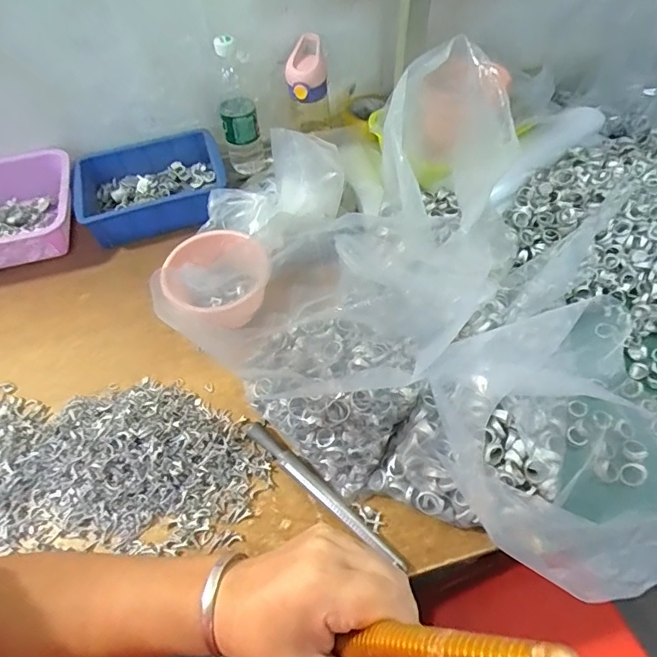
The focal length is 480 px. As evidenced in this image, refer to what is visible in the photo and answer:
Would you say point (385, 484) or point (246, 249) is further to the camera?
point (246, 249)

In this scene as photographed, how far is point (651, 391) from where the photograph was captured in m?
0.61

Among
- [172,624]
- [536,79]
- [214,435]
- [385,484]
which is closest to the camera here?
[172,624]

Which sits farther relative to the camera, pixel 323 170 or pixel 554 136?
pixel 554 136

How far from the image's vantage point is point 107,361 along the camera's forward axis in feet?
2.43

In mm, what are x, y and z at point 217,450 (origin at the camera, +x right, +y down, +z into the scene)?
(-140, 155, 607)

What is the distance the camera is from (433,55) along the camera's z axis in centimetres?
49.3

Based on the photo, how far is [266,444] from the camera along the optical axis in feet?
1.98

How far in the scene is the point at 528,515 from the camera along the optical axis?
0.52 meters

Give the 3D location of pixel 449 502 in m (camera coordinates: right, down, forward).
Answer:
(0.137, 0.196, 0.542)

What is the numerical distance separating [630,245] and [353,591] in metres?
0.69

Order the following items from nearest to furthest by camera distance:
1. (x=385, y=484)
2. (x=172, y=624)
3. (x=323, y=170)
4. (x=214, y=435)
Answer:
1. (x=172, y=624)
2. (x=385, y=484)
3. (x=214, y=435)
4. (x=323, y=170)

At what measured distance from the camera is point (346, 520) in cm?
54.2

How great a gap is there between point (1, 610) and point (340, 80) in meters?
0.90

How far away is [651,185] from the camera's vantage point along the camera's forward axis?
2.422 feet

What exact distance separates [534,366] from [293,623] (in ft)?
1.52

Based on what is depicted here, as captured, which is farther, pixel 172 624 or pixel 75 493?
pixel 75 493

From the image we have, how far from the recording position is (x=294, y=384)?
55.1 centimetres

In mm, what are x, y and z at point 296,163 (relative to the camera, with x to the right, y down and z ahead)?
(-48, -243, 707)

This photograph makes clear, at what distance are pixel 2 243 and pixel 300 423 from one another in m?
0.74

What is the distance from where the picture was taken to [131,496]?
58.0 centimetres

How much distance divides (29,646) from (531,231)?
2.447 feet

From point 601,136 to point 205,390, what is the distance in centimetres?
81.6
